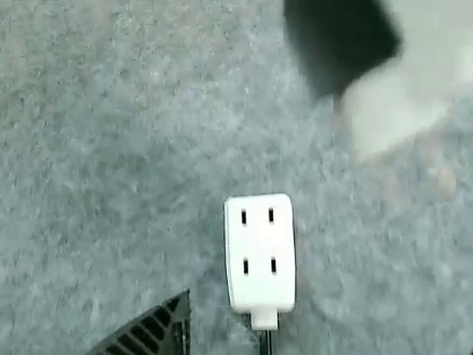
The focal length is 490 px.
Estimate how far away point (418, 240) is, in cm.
21.6
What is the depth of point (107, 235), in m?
0.249
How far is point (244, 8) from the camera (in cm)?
27.6
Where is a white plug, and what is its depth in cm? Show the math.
Position in the image: (260, 247)
Opposite edges: (257, 195), (264, 330)
Apparent size = sqrt((264 - 257)**2 + (330 - 195)**2) = 135 px
Real size ~ 5.9 cm
Depth = focal length * real size / apparent size = 490 * 5.9 / 135 = 21.4 cm
